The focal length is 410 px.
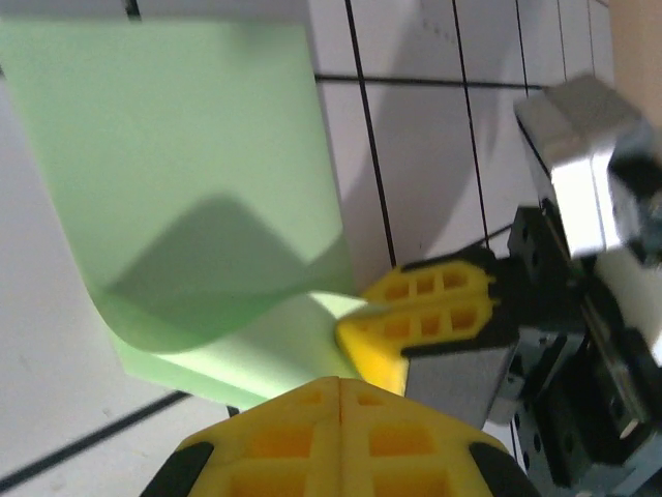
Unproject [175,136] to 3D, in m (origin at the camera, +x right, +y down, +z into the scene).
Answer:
(-0.049, -0.037, 0.130)

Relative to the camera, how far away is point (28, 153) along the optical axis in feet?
0.342

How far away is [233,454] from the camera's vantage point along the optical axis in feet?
0.202

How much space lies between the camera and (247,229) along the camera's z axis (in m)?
0.148

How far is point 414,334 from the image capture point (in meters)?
0.150

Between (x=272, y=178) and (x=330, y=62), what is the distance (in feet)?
0.205

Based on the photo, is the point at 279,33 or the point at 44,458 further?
the point at 279,33

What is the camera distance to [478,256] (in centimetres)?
16.8

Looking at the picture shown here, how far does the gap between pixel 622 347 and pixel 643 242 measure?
45 millimetres

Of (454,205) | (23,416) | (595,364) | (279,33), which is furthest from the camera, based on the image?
(454,205)

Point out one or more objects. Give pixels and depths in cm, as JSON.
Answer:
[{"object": "paper", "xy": [186, 156], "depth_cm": 13.3}]

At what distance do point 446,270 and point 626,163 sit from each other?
0.264ft

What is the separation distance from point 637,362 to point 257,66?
0.160 m

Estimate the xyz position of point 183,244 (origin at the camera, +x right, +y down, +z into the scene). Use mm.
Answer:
(-47, -2, 132)

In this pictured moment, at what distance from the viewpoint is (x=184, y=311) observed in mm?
132

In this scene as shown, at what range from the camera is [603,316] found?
13.7cm

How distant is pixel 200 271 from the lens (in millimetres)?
136

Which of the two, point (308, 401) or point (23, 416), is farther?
point (23, 416)
